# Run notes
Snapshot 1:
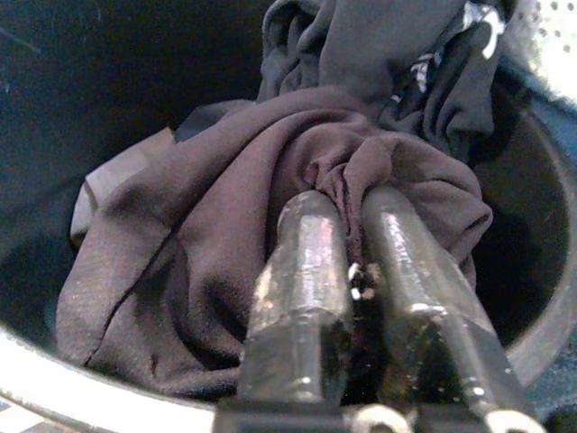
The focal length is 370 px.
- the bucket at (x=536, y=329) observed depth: 116 mm.
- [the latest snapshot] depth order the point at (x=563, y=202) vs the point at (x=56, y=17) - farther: The point at (x=56, y=17).
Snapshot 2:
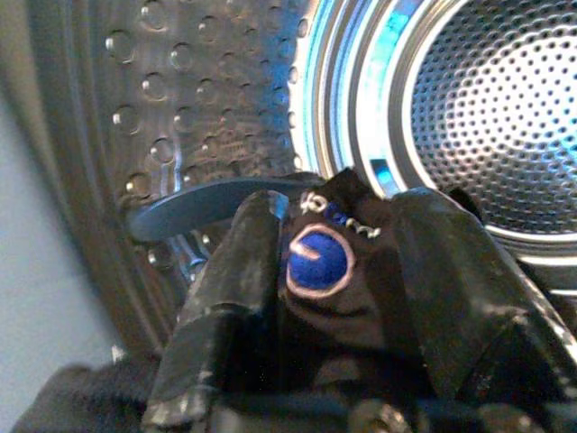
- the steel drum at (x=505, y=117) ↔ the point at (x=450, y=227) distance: 495 mm.
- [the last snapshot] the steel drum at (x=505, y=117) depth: 476 mm.
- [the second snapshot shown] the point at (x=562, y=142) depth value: 450 mm.
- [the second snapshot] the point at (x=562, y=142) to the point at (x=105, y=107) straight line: 509 mm.
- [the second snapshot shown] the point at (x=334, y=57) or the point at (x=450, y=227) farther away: The point at (x=334, y=57).
